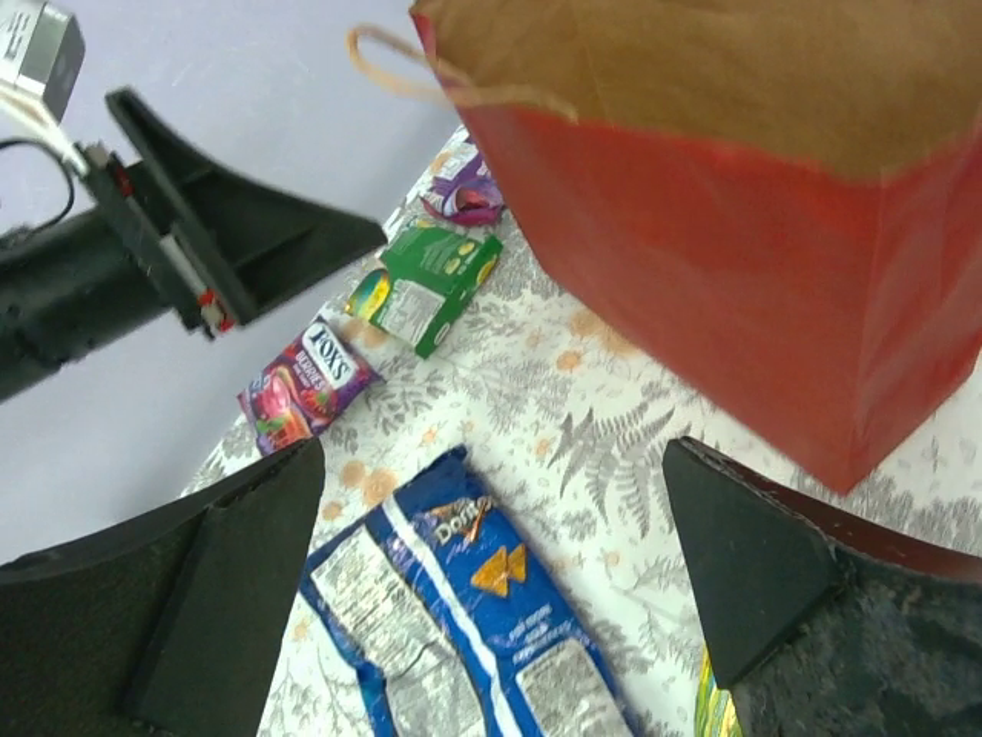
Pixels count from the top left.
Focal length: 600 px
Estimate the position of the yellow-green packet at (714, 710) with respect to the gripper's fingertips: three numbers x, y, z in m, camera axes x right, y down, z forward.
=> (0.132, 0.183, 0.208)
